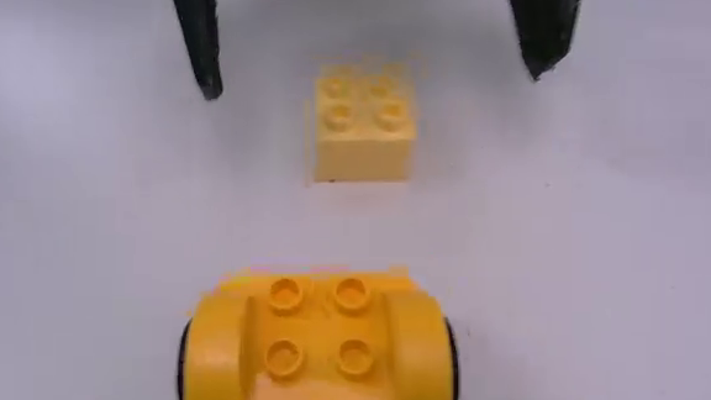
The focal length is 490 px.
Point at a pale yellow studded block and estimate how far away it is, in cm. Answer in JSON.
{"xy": [367, 127], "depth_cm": 15.4}
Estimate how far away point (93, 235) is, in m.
0.155
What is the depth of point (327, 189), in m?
0.166
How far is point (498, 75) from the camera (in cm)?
20.1
